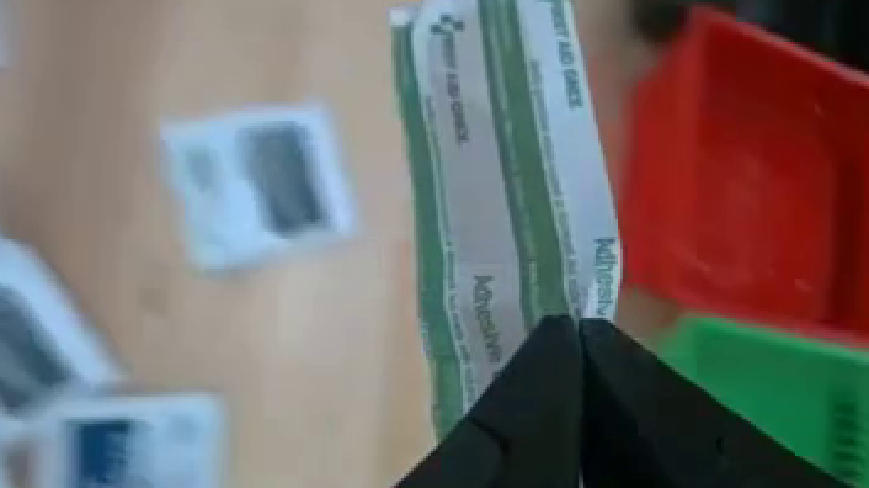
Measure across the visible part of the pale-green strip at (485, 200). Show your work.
True size: about 3.2 cm
Opposite edges: (417, 209), (608, 186)
Size in the image = sqrt((608 - 417)^2 + (209 - 186)^2) = 192 px
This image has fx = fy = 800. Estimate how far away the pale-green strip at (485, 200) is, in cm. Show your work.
Distance = focal length * true size / size in the image = 800 * 3.2 / 192 = 13.3 cm
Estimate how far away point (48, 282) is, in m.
0.237
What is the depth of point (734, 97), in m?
0.358
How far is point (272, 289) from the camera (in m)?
0.269
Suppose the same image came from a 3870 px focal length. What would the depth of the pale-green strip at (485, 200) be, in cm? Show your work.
Distance = focal length * true size / size in the image = 3870 * 3.2 / 192 = 64.5 cm
